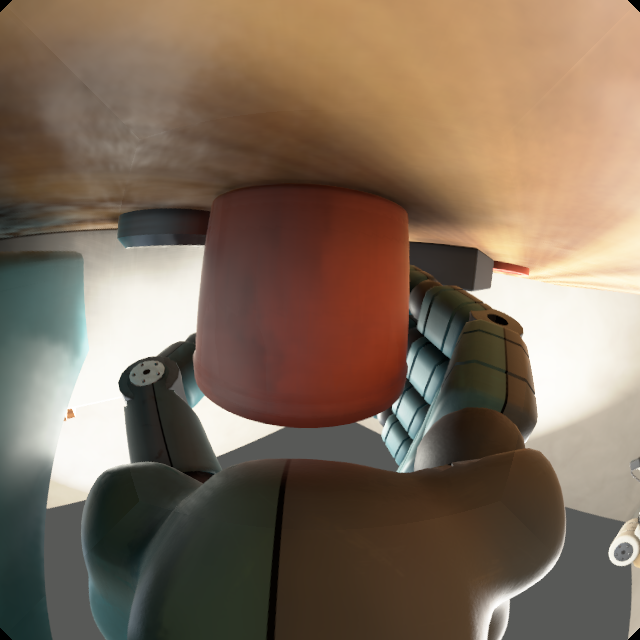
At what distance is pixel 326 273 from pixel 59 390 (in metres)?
0.102

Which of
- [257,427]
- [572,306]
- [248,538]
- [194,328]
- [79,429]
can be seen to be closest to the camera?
[248,538]

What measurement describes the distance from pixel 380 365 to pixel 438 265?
0.458 ft

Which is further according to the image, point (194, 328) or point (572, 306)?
point (572, 306)

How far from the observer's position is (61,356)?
2.70 inches

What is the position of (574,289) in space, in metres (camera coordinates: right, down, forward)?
(1.914, -0.229, 1.354)

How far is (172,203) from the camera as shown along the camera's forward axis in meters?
0.085

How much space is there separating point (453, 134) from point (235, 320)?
0.064 m

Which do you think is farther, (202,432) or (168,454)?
(202,432)

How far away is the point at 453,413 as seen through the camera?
5.2cm

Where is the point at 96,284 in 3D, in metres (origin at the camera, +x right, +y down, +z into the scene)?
(-0.156, -0.025, 0.140)

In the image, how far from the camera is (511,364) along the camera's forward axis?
61 mm

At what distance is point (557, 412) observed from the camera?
148.9cm

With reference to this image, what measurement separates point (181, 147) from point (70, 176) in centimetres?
3.2

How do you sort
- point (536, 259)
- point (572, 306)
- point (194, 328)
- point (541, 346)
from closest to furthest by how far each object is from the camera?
1. point (536, 259)
2. point (194, 328)
3. point (572, 306)
4. point (541, 346)

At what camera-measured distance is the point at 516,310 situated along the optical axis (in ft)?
5.651

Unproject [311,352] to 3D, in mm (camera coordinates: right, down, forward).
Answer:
(-2, 8, 67)

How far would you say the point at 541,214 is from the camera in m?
0.049

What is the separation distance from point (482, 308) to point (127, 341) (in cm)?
22.5

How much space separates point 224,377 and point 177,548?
2.20 inches

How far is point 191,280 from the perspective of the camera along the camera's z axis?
19.7 centimetres

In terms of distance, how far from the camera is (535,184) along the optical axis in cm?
3.4

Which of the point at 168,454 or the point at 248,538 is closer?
the point at 248,538
